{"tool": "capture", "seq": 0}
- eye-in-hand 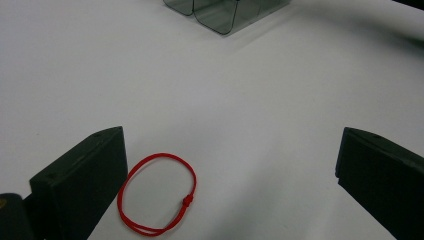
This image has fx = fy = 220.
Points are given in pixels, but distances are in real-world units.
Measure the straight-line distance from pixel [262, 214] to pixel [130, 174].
approx. 8.9 cm
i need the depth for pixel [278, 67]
approx. 24.1 cm
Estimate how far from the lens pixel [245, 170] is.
approx. 15.6 cm
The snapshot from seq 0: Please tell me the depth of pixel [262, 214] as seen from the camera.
approx. 13.8 cm
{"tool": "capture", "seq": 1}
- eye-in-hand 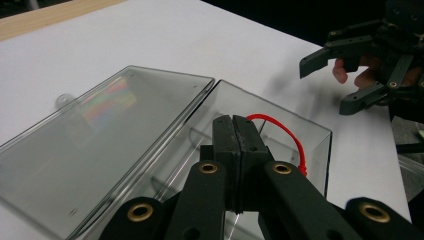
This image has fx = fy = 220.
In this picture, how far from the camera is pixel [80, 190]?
approx. 17.1 cm
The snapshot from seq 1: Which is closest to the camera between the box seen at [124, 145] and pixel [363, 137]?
the box seen at [124, 145]
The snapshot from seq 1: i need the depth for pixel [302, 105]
approx. 30.2 cm
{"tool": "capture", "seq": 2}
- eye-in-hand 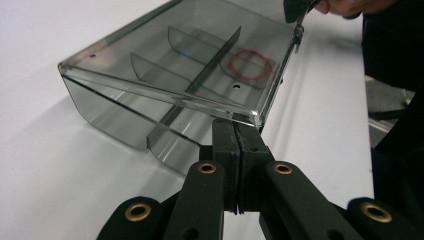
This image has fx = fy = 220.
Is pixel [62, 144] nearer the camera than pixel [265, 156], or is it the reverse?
pixel [265, 156]
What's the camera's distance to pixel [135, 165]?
approx. 15.2 cm
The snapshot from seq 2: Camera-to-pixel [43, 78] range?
approx. 18.3 cm
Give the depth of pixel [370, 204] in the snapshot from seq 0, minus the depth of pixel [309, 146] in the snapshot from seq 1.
-15.8 cm
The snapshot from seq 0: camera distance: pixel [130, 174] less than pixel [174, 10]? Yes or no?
yes
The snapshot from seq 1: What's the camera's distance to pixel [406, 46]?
approx. 21.6 cm
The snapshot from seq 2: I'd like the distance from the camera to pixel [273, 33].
approx. 23.6 cm
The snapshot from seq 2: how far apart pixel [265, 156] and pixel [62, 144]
approx. 14.4 cm
